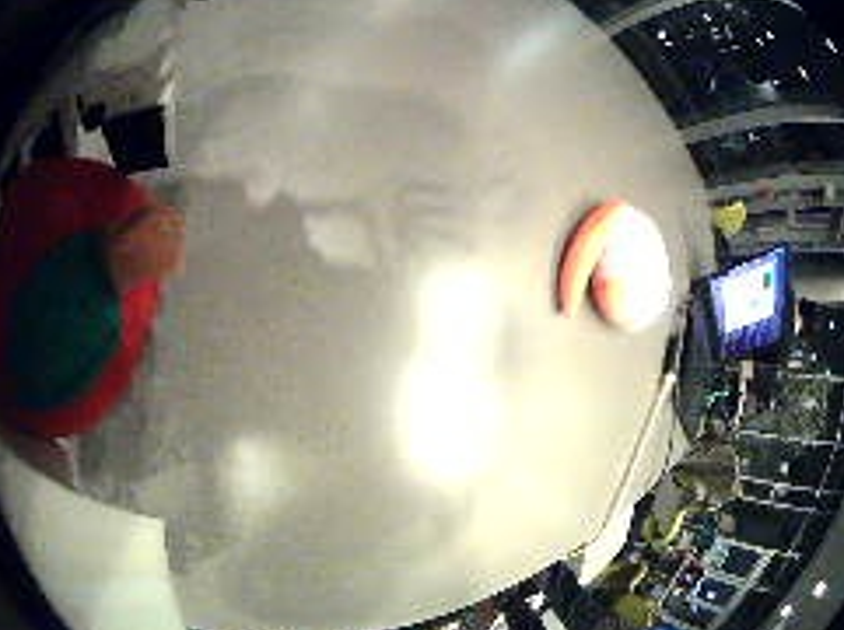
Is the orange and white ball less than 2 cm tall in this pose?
Nope
